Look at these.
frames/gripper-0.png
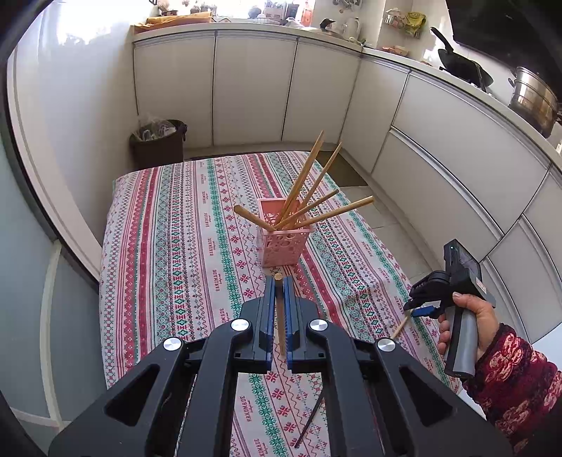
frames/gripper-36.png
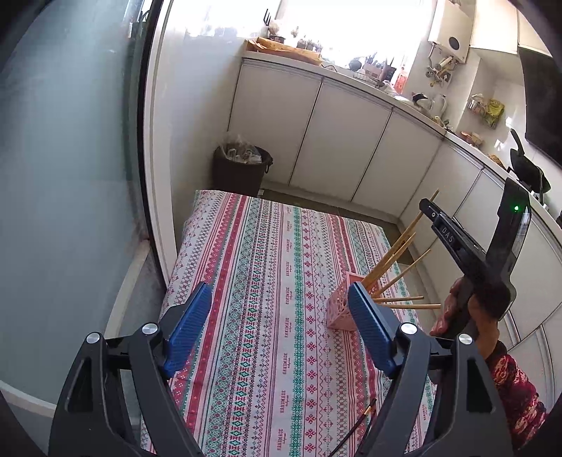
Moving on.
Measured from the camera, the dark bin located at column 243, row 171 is 35.7 inches away.
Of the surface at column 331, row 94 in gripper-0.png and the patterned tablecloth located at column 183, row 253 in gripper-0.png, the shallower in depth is the patterned tablecloth located at column 183, row 253 in gripper-0.png.
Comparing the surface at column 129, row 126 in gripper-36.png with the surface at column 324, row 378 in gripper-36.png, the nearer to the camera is the surface at column 129, row 126 in gripper-36.png.
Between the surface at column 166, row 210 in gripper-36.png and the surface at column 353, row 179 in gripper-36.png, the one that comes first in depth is the surface at column 166, row 210 in gripper-36.png.
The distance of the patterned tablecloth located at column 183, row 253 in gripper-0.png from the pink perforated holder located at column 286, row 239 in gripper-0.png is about 7.7 inches.
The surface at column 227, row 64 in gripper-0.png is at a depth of 30.9 inches.
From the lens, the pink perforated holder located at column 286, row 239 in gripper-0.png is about 13.0 inches away.
